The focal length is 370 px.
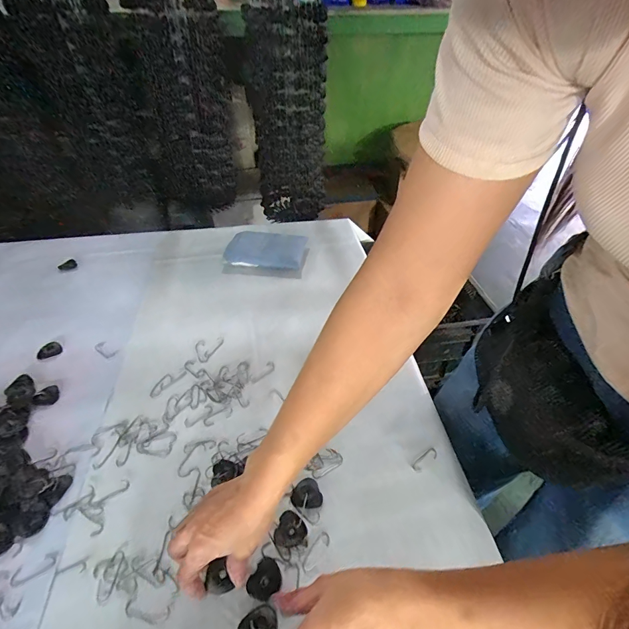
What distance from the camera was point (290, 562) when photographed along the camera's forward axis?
393 millimetres

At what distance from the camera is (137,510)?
0.43 meters

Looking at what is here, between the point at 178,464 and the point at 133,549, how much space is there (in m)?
0.10

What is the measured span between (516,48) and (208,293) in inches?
24.81

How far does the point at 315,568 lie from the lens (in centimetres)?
39.1

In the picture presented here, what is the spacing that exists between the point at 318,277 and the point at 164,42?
67.2cm

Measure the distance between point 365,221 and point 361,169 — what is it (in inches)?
9.71

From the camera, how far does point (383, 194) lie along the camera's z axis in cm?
191.2

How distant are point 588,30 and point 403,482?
0.45 meters

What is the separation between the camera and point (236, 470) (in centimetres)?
45.7

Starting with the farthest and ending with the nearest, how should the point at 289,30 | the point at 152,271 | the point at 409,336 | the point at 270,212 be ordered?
1. the point at 270,212
2. the point at 289,30
3. the point at 152,271
4. the point at 409,336

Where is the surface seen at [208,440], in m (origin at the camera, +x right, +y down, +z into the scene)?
(-0.141, 0.168, 0.495)

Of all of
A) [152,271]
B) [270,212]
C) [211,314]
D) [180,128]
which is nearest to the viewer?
[211,314]

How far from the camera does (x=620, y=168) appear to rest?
19.4cm

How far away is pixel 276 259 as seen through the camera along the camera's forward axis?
0.76 meters

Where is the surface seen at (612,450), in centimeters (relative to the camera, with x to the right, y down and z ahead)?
(24.4, 11.1, 30.3)

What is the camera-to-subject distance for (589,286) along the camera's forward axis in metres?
0.33

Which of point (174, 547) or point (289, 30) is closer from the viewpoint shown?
point (174, 547)

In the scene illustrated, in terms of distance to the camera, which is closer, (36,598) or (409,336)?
(409,336)

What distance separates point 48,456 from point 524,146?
603 millimetres

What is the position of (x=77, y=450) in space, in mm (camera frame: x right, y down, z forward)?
(-309, 178, 485)

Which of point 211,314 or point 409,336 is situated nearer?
point 409,336

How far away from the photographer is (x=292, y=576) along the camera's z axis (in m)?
0.39
